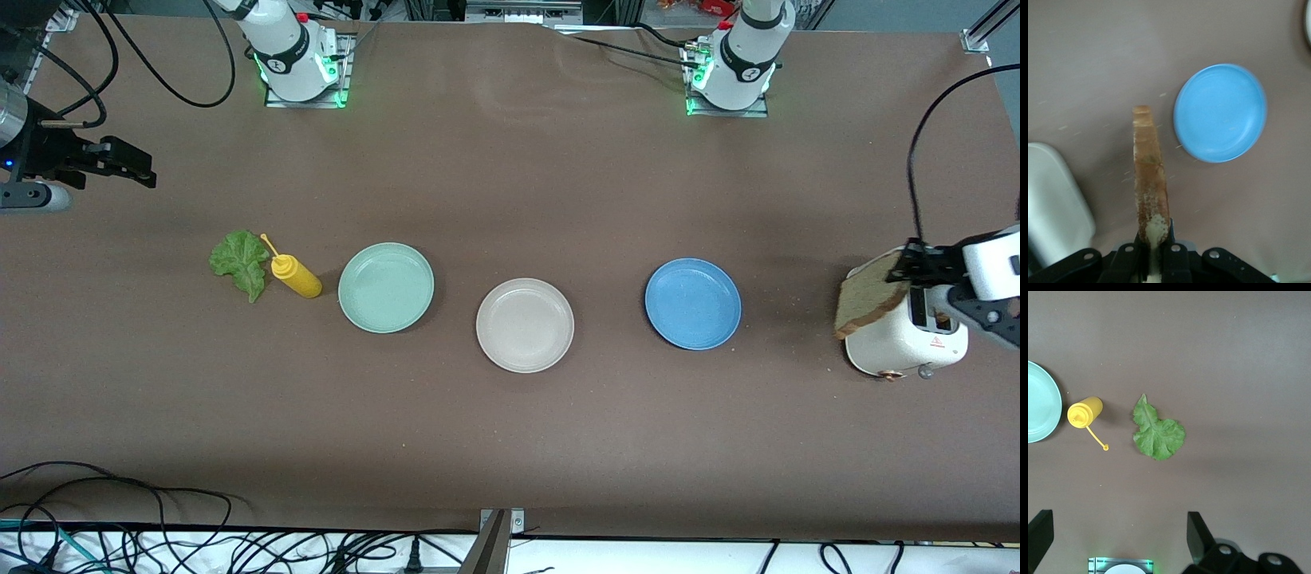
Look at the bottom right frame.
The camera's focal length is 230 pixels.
Is the lettuce leaf at (1157,433) higher or lower than the gripper's aim point in the wrist camera, and by what distance in metres?
0.014 m up
On which side, left or right, of the fingers is the lettuce leaf at (1157,433)?
right
What distance is the lettuce leaf at (1157,433) from the camera at in metres?
0.564 m
